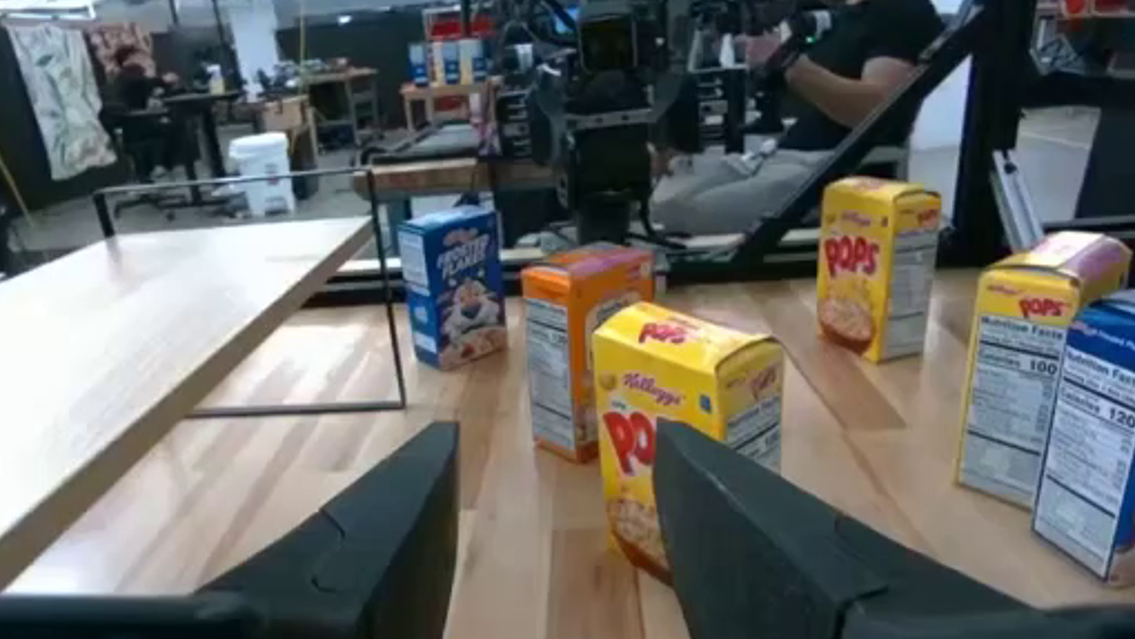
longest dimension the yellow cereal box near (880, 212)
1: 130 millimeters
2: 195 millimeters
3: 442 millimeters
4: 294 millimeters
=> 1: 130 millimeters
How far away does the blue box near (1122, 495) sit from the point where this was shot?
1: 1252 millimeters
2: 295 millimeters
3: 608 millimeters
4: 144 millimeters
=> 2: 295 millimeters
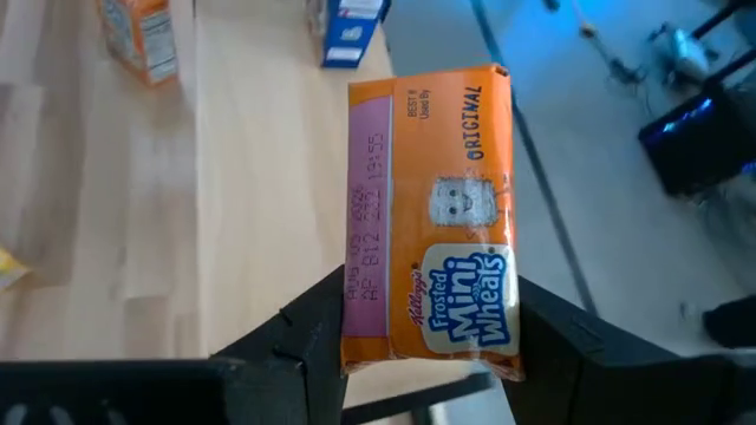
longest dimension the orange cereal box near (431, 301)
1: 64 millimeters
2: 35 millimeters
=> 1: 64 millimeters
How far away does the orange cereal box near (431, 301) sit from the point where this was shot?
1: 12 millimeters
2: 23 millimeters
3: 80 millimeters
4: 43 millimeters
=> 3: 80 millimeters
